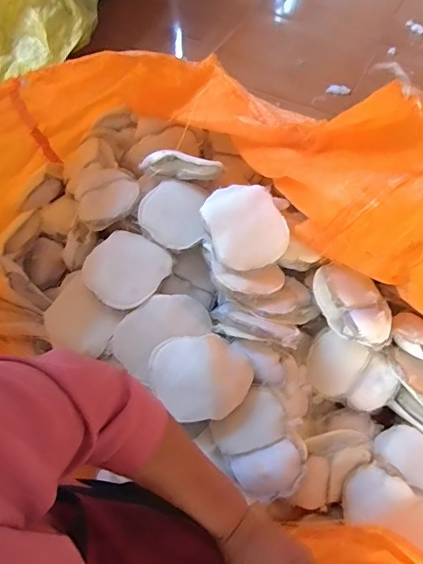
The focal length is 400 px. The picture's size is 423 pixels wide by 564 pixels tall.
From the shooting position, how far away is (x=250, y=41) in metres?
1.69

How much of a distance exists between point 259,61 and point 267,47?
0.06 metres

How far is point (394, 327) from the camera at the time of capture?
800 mm

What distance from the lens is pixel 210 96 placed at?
32.53 inches

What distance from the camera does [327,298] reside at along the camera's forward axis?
30.14 inches

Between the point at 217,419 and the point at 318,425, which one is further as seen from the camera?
the point at 318,425

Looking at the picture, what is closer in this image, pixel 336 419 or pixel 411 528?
pixel 411 528

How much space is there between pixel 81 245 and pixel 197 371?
37.3 cm

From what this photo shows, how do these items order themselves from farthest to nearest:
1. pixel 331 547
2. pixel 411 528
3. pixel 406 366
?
pixel 406 366 → pixel 411 528 → pixel 331 547

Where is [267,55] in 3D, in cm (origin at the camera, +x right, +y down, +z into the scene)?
(23.4, -94.3, 168.8)

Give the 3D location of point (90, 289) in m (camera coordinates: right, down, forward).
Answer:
(-0.226, 0.015, 0.755)

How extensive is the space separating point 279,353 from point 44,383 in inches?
19.25

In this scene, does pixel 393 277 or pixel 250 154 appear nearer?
pixel 393 277

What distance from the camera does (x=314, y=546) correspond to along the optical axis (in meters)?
0.58

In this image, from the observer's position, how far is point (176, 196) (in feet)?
2.76

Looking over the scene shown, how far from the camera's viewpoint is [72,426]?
30.2 centimetres

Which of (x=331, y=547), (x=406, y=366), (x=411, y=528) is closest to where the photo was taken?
(x=331, y=547)

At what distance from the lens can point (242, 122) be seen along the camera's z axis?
77.3cm

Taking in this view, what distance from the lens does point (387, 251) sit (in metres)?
0.51

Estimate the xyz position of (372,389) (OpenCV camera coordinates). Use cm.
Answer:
(30.7, 20.4, 76.9)

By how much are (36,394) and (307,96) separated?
1716 mm

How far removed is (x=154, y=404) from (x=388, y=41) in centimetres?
190.0

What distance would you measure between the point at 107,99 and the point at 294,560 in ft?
3.02
